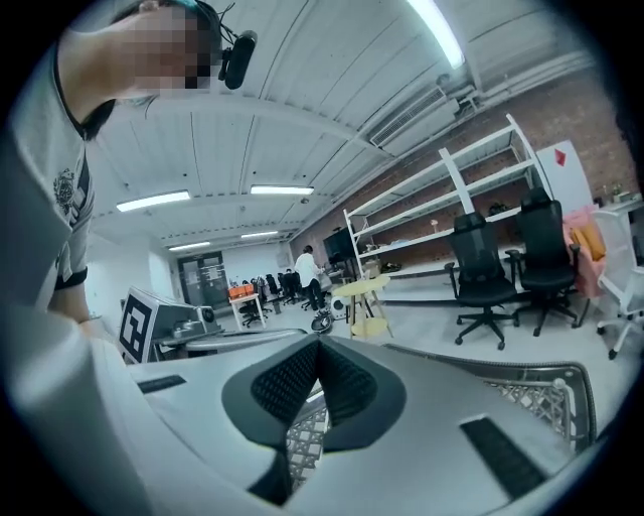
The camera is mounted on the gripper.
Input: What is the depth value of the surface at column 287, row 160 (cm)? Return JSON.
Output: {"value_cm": 205.9}
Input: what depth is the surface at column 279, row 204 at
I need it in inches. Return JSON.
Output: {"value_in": 130.8}
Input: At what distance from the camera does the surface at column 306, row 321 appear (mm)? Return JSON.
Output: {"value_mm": 2598}
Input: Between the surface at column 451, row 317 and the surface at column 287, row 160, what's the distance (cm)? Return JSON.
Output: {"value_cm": 296.7}
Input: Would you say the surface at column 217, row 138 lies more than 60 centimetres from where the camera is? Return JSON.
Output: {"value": true}
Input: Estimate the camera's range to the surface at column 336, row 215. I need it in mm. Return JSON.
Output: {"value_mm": 3620}
